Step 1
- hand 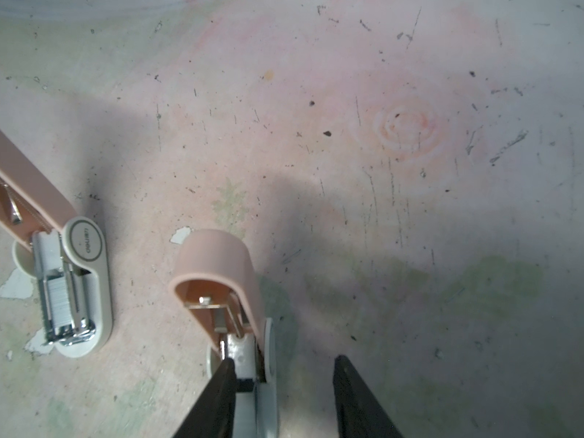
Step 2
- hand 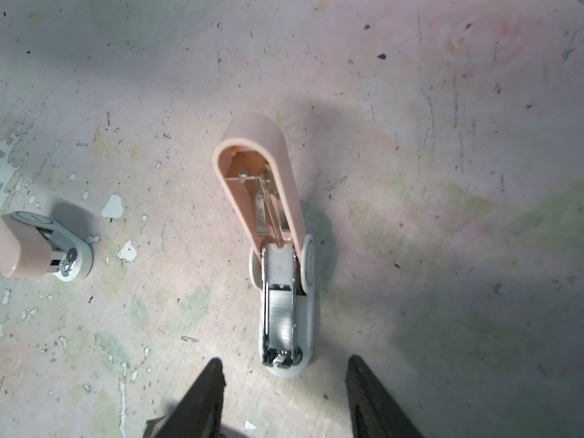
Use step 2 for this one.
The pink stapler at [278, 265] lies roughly 4 centimetres from the fingertips.
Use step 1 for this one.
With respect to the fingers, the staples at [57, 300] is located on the left.
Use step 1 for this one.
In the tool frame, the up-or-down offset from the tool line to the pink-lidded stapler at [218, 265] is 5 centimetres up.
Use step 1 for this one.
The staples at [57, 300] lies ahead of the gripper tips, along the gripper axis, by 3 centimetres.
